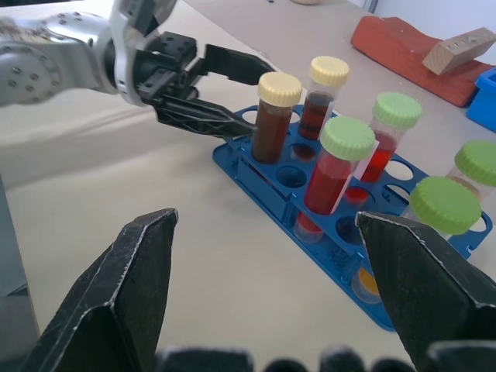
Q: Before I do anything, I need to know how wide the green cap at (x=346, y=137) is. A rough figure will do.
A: approx. 0.03 m
